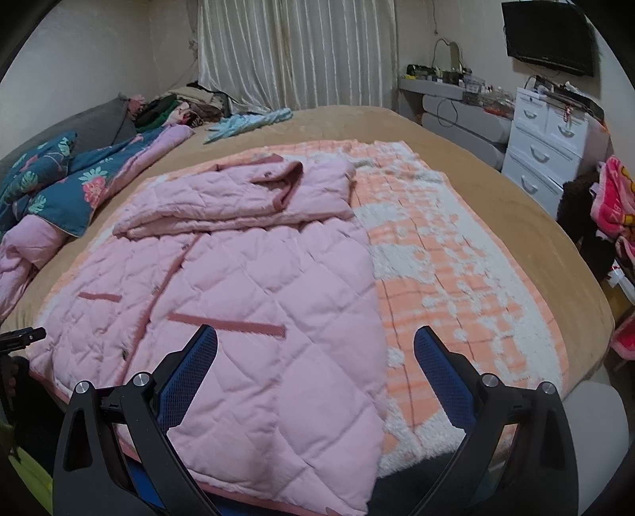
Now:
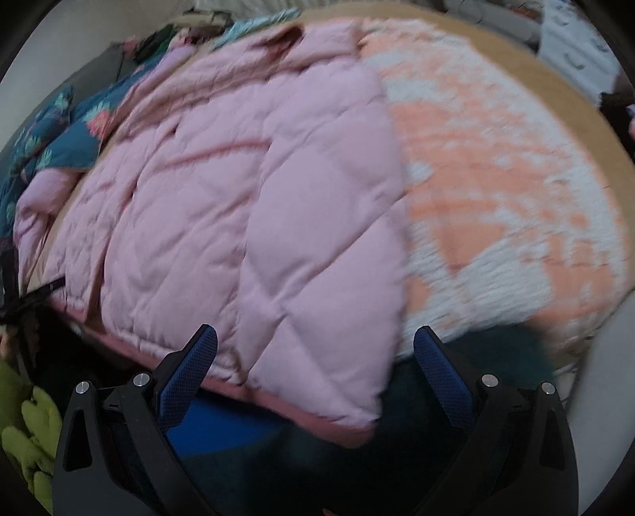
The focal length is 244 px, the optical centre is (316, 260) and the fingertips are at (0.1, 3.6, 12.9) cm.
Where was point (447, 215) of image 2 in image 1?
[409, 393]
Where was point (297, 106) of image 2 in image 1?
[305, 292]
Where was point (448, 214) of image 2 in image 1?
[410, 392]
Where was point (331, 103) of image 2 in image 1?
[333, 299]
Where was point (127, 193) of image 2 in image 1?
[140, 324]
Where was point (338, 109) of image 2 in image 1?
[339, 307]
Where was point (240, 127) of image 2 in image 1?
[255, 299]
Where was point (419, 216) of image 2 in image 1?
[391, 393]
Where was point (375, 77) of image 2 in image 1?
[367, 253]
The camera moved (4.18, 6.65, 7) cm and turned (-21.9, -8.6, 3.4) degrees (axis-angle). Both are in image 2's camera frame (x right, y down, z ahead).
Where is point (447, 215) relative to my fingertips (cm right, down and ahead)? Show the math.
In image 1: (409, 393)
Lens distortion: too large to triangulate
Depth ≈ 13.6 cm
Right of the camera ≈ 8.2 cm
Down from the camera ≈ -2.8 cm
Offset = (right, down, depth) − fingertips = (8.2, -2.8, 13.6) − (0.1, 3.6, 12.9) = (8.1, -6.4, 0.7) cm
Between the fingers? no
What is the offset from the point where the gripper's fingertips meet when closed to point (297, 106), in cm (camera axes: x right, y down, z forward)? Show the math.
In image 1: (305, 292)
Lens distortion: too large to triangulate
Depth ≈ 17.9 cm
Right of the camera ≈ -1.7 cm
Down from the camera ≈ -13.2 cm
Offset = (right, down, depth) − fingertips = (-1.7, -13.2, 17.9) − (0.1, 3.6, 12.9) = (-1.8, -16.8, 5.0) cm
Between the fingers? no
